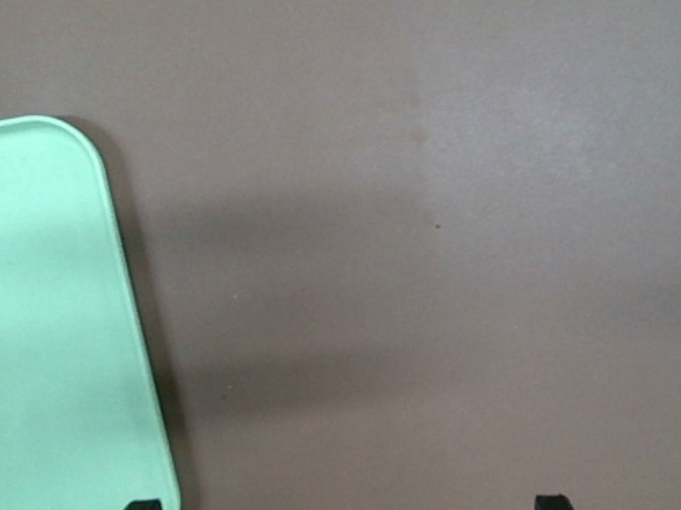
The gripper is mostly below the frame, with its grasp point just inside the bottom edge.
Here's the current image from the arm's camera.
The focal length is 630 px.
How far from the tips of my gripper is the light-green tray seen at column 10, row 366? about 29.8 cm
